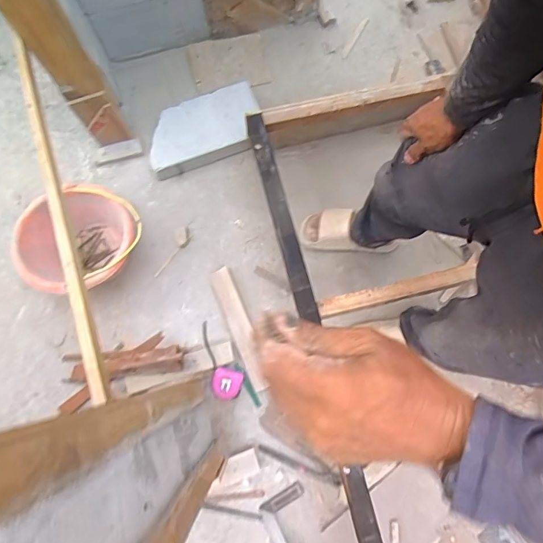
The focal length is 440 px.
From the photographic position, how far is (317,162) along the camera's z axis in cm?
137.0

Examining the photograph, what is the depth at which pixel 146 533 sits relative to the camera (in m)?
0.499

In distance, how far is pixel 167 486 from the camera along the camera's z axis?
0.615m

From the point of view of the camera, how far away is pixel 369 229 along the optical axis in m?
1.090

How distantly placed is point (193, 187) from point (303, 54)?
594mm

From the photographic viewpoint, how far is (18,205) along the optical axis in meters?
1.396

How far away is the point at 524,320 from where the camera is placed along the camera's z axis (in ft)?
1.754

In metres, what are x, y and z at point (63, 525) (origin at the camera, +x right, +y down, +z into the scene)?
(-0.148, 0.177, 0.340)

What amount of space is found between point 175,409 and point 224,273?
594 millimetres

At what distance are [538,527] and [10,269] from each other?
139.0cm

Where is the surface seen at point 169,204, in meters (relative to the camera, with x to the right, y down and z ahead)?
(-0.316, -0.219, 1.345)

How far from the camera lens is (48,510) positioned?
12.68 inches

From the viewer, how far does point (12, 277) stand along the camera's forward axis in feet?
4.278

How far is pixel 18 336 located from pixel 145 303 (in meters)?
0.343

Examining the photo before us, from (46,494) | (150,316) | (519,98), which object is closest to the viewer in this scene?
(46,494)

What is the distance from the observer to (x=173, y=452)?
684 millimetres

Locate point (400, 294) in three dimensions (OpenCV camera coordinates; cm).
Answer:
(30.5, 4.5, 103.6)

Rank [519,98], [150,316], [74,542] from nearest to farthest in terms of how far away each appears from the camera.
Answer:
[74,542], [519,98], [150,316]

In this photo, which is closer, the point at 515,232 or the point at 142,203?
the point at 515,232

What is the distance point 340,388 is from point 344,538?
110.1 cm

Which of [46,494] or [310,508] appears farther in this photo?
[310,508]

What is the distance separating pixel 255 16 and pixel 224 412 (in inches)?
48.54

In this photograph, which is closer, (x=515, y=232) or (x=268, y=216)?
(x=515, y=232)
